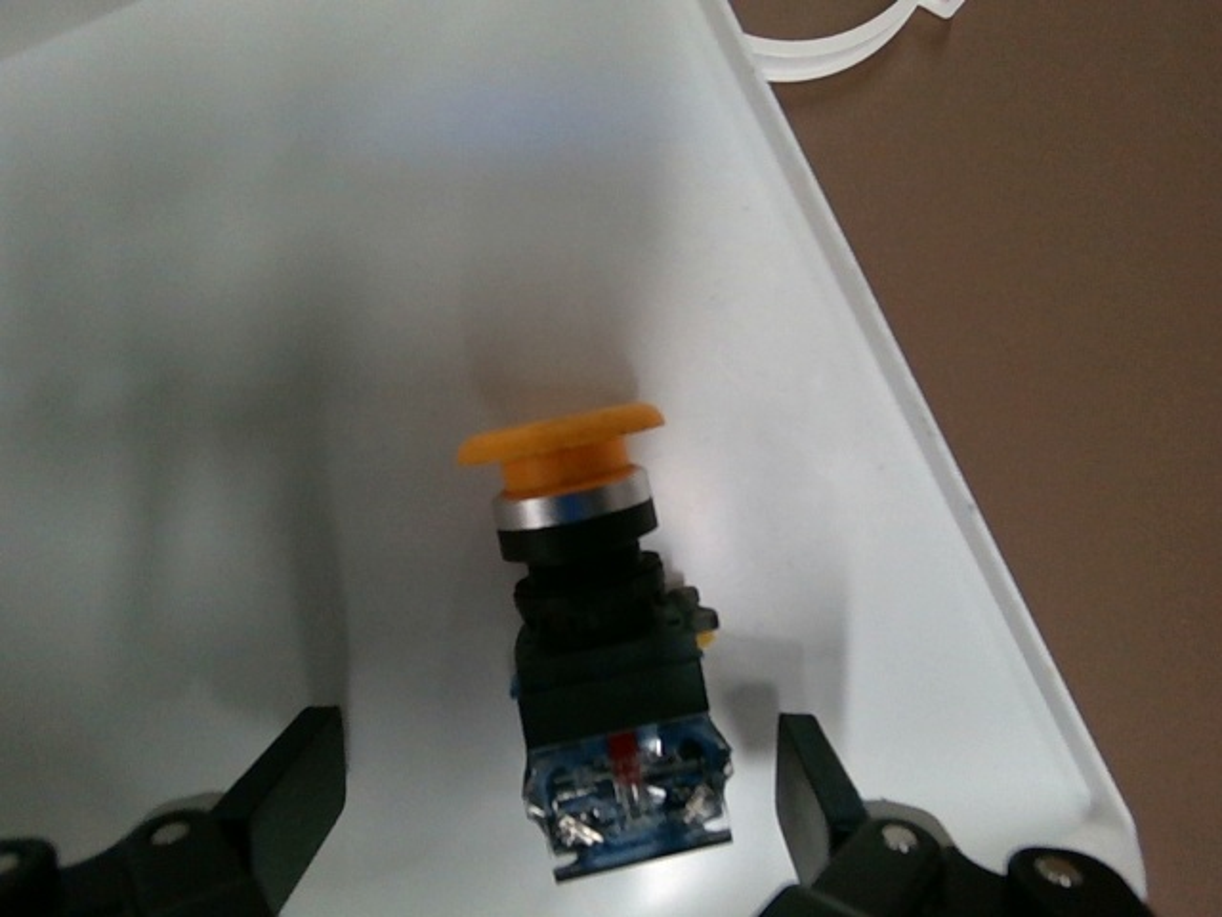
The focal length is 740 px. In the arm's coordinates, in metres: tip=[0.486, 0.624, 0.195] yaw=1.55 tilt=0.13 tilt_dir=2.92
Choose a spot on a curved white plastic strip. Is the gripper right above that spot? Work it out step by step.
Curved white plastic strip: pixel (787, 62)
Where the gripper would land: (567, 730)
Error right in the picture ~ 0.101 m
Error up in the picture ~ 0.249 m
Picture right, in the arm's axes = (cos(yaw), sin(yaw)) = (cos(1.55), sin(1.55)) = (0.021, 1.000)
Picture up, in the arm's axes = (-sin(yaw), cos(yaw)) = (-1.000, 0.021)
Move = error right * picture right + error up * picture up = 0.101 * (0.021, 1.000) + 0.249 * (-1.000, 0.021) = (-0.247, 0.106) m
New position = tip + move = (0.486, 0.624) + (-0.247, 0.106) = (0.239, 0.730) m
Distance to move = sqrt((-0.247)**2 + 0.106**2) = 0.269 m
Lined up (within 0.02 m)? 0.269 >= 0.02, so no
